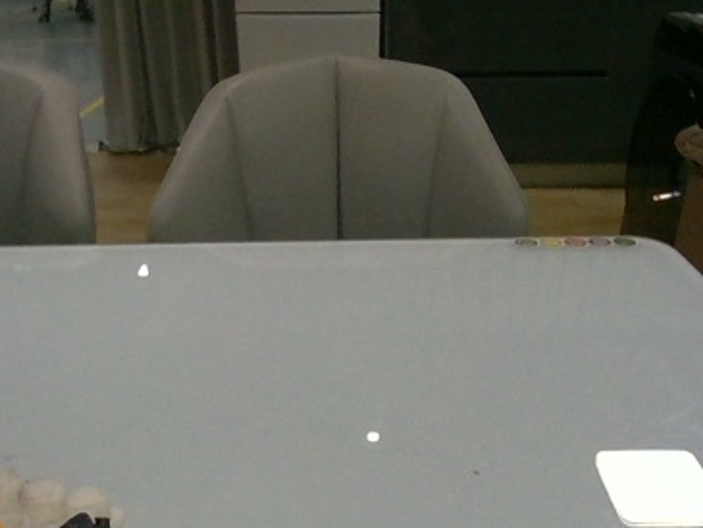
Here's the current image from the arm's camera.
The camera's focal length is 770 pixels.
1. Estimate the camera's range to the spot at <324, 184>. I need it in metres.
1.039 m
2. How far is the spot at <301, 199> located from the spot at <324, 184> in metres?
0.037 m
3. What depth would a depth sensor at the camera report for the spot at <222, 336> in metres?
0.698 m
